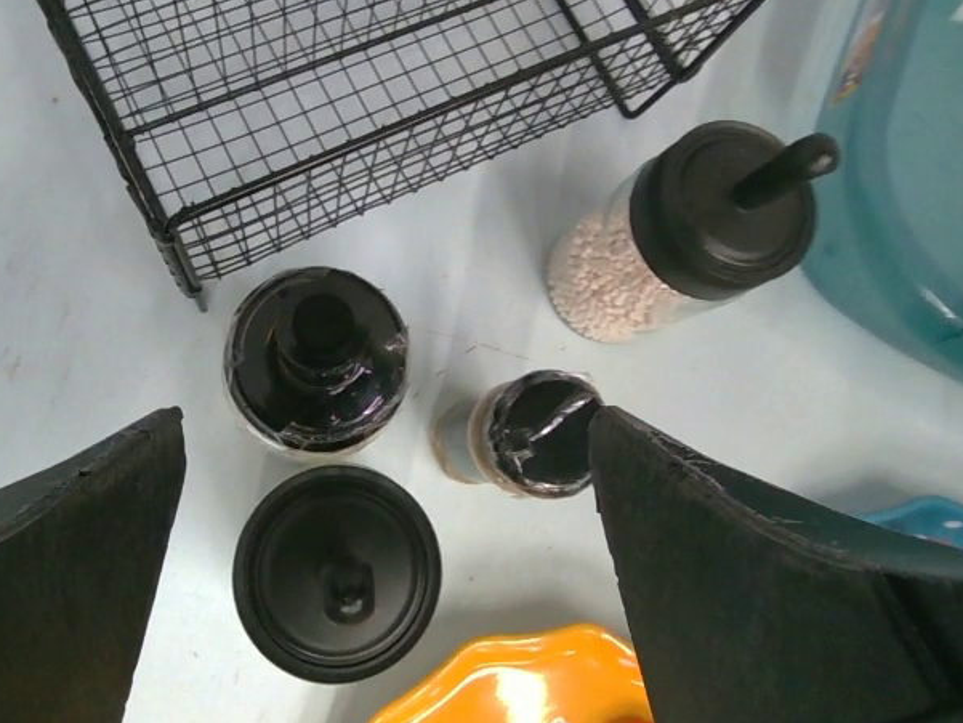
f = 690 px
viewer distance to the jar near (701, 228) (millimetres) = 238
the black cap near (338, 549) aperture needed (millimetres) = 60
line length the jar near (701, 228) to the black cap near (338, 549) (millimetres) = 162
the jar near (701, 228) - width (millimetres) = 58
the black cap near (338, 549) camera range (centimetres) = 19.9
